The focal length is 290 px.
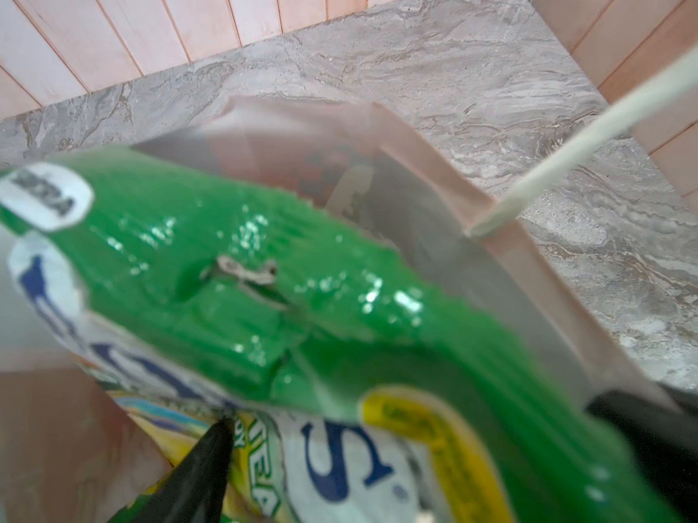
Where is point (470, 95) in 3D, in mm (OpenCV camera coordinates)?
(164, -214, 427)

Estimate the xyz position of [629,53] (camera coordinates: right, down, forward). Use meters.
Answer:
(0.393, -0.274, 0.461)

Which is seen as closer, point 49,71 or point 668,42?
point 49,71

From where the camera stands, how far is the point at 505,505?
0.055 m

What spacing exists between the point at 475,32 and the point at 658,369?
464mm

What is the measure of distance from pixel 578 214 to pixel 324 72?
373 mm

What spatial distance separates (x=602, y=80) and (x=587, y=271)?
331 millimetres

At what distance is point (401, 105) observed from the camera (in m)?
0.414

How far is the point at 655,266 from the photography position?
1.204 ft

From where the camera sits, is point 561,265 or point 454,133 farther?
point 454,133

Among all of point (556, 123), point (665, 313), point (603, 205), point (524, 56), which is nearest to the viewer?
point (665, 313)

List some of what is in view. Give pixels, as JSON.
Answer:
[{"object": "glossy green snack", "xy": [231, 253]}]

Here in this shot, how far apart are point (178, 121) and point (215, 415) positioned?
42.2 cm

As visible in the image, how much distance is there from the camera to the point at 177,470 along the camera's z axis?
6.9 centimetres

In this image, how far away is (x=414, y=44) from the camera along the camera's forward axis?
1.477ft

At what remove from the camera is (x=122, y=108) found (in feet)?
1.262

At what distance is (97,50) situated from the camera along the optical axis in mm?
358

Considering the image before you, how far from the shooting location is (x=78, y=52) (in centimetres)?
35.1
